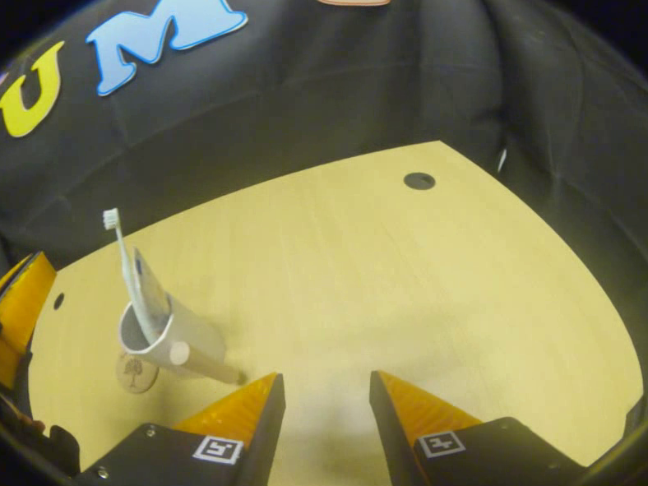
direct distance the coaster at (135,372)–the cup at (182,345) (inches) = 8
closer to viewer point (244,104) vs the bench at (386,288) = bench at (386,288)
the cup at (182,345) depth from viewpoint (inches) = 7
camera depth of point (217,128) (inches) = 17
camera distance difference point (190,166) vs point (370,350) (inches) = 9
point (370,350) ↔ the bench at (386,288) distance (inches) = 3
